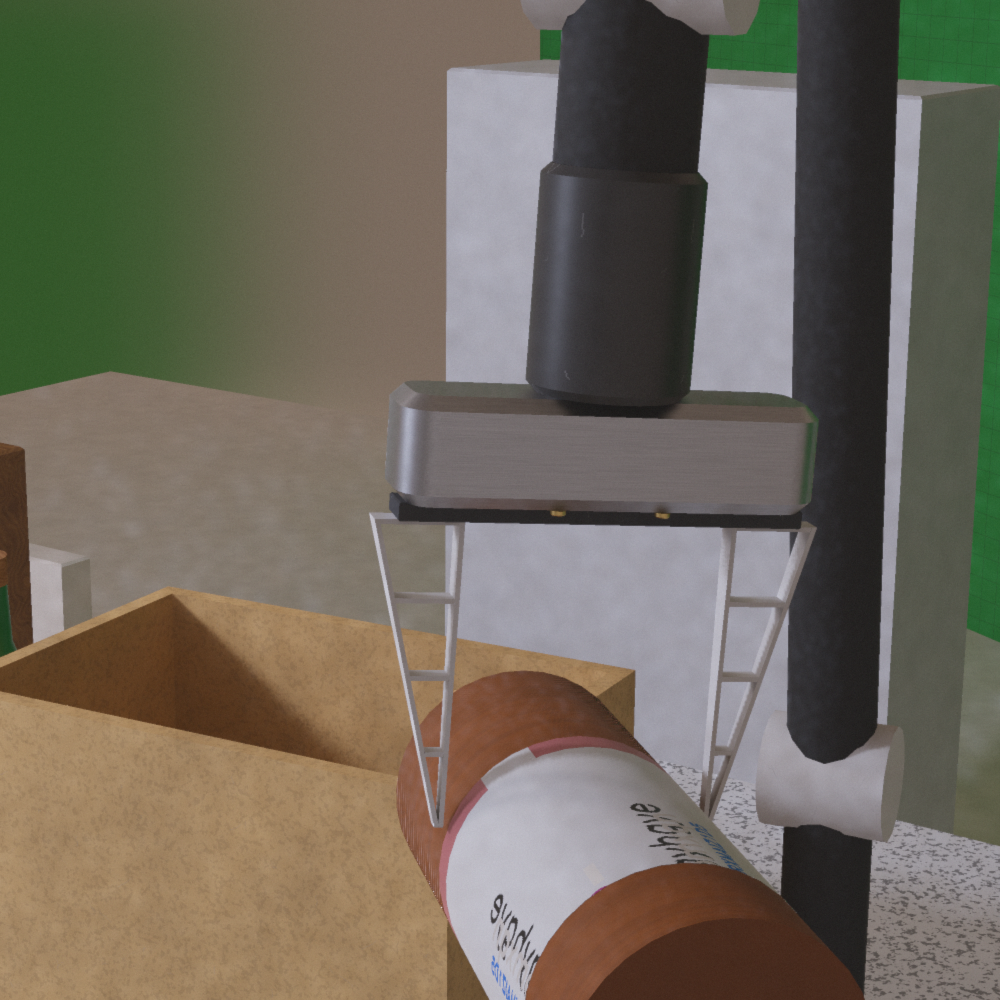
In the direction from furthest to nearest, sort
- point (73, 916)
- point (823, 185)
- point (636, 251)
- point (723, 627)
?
point (73, 916) > point (823, 185) > point (723, 627) > point (636, 251)

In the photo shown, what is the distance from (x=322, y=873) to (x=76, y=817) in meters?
0.14

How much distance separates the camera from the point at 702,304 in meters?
2.73

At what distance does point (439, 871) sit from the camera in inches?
29.00

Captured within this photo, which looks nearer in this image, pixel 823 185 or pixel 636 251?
pixel 636 251

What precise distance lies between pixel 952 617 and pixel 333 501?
11.034ft

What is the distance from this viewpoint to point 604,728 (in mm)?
756

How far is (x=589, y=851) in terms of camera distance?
648 millimetres

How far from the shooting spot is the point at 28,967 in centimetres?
116.4

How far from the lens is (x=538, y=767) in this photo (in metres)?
0.72

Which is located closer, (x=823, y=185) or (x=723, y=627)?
(x=723, y=627)

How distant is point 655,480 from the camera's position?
0.71 meters

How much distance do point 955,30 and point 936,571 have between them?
2.38 meters

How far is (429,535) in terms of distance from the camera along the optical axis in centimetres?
571.0

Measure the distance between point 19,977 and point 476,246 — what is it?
184.1cm

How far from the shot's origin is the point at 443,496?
0.69 meters

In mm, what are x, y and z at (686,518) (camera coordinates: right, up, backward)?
(59, -6, -723)

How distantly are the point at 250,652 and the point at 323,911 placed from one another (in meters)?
0.26

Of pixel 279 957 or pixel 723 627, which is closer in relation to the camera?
pixel 723 627

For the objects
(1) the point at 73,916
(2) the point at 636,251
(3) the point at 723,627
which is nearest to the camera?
(2) the point at 636,251

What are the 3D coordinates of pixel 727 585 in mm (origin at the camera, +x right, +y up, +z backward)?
(74, -28, -735)

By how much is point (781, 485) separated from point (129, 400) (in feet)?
21.73

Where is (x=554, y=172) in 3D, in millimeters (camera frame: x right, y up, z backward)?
(17, 100, -690)
